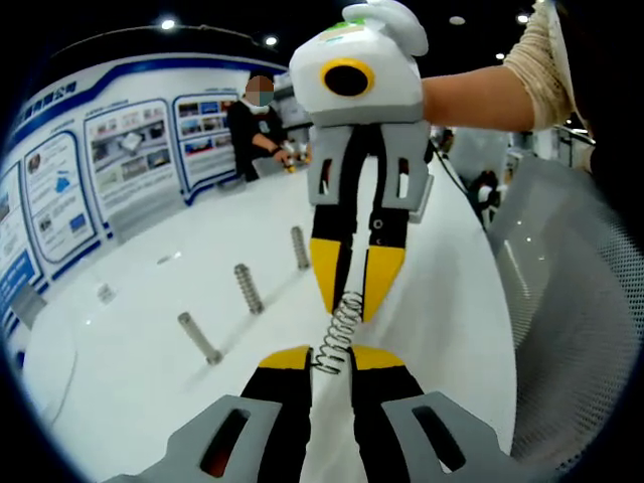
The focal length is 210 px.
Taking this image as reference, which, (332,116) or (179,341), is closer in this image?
(332,116)

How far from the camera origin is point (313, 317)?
0.20 m

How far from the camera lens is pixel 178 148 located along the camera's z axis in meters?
1.65

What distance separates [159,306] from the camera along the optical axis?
237mm

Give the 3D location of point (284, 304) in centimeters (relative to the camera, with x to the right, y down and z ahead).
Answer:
(-4.6, 6.3, 22.7)

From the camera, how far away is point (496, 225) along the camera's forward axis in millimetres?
284

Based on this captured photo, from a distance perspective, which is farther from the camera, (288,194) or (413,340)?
(288,194)

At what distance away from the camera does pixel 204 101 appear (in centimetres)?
172.3

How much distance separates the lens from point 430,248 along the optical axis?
28.5cm

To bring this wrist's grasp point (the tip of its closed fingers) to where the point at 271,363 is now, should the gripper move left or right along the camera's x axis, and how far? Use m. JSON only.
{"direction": "left", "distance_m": 0.028}

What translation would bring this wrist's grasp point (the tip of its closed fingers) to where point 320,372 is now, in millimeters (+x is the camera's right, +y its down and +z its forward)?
(-8, 40, 32)

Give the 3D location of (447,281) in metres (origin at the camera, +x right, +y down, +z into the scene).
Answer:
(0.140, 0.040, 0.216)

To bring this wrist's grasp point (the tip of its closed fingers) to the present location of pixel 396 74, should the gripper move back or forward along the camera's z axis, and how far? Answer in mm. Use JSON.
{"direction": "back", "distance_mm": 38}

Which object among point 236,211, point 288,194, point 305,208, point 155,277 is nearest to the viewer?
point 155,277

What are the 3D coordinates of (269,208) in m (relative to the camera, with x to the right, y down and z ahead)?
(-0.162, -0.110, 0.593)

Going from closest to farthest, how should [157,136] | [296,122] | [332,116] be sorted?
[332,116]
[157,136]
[296,122]

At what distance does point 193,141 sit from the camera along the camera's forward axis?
178.3cm

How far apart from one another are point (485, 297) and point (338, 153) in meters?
0.21

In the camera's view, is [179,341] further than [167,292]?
No

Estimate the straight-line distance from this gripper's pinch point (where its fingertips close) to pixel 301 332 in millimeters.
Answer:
80

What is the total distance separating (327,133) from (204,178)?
7.916 ft

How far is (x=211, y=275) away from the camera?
30.2cm

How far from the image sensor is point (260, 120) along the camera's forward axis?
51.30 inches

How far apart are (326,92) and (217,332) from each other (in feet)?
0.76

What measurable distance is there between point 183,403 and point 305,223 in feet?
1.24

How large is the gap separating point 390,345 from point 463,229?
269mm

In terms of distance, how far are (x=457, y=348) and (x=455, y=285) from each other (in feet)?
0.29
